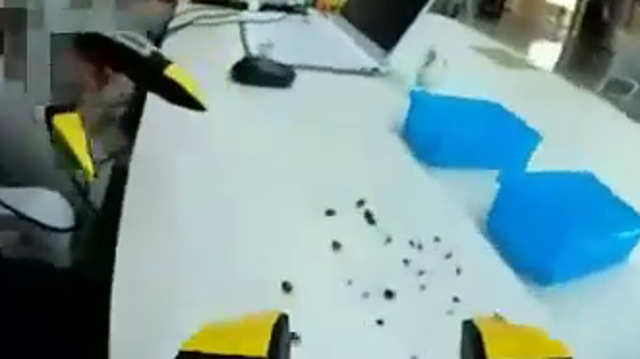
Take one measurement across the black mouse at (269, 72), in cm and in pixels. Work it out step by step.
Real size: about 9.2 cm
Opposite edges: (233, 67), (294, 76)
Size in the image = sqrt((294 - 233)^2 + (76 - 67)^2) = 62 px
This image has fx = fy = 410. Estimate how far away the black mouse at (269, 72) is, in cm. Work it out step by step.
Depth = focal length * real size / size in the image = 410 * 9.2 / 62 = 60.8 cm
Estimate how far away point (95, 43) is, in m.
0.276
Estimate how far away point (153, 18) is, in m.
1.028
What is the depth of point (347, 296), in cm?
27.5
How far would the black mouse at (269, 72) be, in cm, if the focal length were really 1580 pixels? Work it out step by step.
Depth = focal length * real size / size in the image = 1580 * 9.2 / 62 = 234.5 cm
